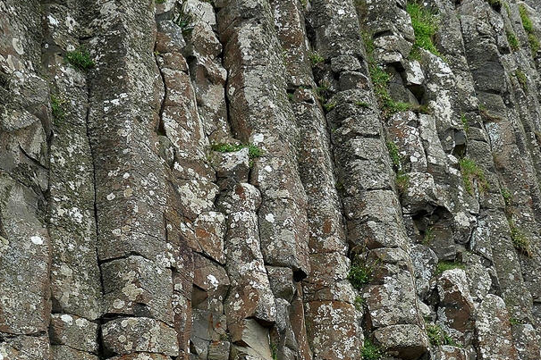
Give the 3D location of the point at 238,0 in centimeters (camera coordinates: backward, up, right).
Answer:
(-1448, 364, -66)

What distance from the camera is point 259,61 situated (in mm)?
13910

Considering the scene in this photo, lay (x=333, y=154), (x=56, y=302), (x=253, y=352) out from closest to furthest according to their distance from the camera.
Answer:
(x=56, y=302) < (x=253, y=352) < (x=333, y=154)

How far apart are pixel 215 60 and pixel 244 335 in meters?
5.83

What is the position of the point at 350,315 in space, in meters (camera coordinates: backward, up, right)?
(-12.48, -2.51, 1.47)

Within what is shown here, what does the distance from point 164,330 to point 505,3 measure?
23851 millimetres

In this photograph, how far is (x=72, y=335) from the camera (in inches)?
341

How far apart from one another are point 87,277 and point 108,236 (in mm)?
681

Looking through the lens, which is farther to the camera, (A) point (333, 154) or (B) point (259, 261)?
(A) point (333, 154)

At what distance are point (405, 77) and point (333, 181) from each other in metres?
4.90

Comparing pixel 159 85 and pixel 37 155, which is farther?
pixel 159 85

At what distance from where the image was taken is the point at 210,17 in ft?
46.9

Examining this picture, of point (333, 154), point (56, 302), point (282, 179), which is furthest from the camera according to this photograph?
point (333, 154)

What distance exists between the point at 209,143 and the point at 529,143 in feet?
48.1

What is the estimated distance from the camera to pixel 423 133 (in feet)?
56.3

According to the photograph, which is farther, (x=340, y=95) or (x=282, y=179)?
(x=340, y=95)

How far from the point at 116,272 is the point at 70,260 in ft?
2.08

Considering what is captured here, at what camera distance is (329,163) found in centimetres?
1454

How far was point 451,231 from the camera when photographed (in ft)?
52.4

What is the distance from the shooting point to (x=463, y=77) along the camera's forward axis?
2070cm

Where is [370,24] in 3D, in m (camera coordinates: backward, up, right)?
(-18.78, 4.10, 2.67)

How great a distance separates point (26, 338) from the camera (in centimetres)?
786

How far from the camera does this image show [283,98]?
14.1 metres
